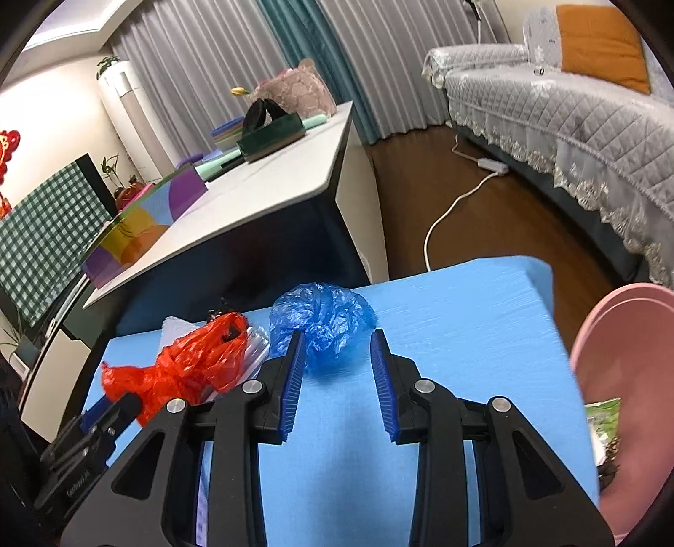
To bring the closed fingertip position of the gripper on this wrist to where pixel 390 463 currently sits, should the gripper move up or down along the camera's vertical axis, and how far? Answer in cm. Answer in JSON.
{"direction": "down", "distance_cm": 7.1}

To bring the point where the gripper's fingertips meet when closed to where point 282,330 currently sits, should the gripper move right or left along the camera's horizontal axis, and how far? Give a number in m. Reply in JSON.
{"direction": "left", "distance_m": 0.041}

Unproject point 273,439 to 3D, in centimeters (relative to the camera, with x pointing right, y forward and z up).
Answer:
(-1.9, 6.4, -4.8)

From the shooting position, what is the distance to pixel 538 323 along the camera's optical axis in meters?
0.14

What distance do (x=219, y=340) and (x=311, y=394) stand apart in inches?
3.32

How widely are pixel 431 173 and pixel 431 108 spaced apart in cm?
98.9

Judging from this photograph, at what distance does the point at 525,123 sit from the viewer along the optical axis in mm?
509

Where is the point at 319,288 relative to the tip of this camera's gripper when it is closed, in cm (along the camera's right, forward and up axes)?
(-1.4, 6.7, 2.7)

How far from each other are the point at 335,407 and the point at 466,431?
112 millimetres

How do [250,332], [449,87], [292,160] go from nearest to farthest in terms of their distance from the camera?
1. [250,332]
2. [292,160]
3. [449,87]

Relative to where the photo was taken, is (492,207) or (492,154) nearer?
(492,207)

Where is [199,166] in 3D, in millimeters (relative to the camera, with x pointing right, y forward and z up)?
(-411, 642, 327)

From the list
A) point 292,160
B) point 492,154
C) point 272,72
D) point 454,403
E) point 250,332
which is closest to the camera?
point 454,403

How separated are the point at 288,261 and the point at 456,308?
145mm

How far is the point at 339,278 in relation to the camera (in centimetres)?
23.5

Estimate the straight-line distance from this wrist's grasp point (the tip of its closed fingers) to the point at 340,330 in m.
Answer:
0.04

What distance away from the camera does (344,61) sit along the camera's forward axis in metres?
1.37

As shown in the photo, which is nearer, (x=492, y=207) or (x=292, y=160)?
(x=292, y=160)

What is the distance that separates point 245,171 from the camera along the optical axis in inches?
16.26

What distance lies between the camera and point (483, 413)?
6.6cm

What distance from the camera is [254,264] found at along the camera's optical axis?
0.752 ft

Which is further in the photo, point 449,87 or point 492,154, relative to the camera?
point 449,87

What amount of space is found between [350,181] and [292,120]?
0.27 m

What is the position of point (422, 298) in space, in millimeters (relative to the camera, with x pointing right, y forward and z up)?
(68, 200, -17)

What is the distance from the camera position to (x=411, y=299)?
0.20 m

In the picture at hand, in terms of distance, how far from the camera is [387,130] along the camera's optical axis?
1734mm

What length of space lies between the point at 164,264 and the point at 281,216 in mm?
155
